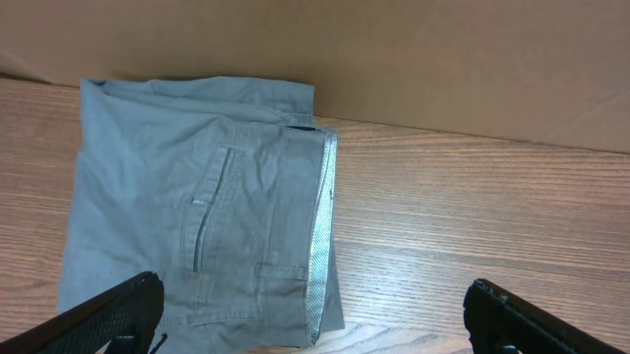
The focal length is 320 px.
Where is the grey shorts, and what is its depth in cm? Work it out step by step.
Pixel: (204, 182)
Opposite edges: (70, 218), (332, 212)
Apparent size = √((332 − 70)² + (218 − 212)²) = 262 px
True size ≈ 25.2 cm
Distance = focal length × true size / apparent size = 320 × 25.2 / 262 = 30.8 cm
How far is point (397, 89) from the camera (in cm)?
35.2
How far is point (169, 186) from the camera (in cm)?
32.2
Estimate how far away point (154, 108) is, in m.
0.323
